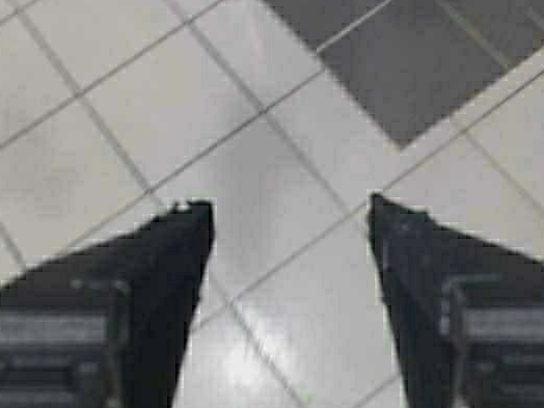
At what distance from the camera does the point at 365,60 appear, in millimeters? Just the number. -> 1296
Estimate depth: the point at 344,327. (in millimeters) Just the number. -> 1155
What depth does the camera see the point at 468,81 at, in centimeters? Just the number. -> 126.0
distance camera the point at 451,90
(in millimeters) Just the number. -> 1258
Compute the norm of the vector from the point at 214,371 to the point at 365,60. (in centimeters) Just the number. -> 64.9
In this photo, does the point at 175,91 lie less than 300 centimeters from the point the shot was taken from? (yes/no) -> Yes.
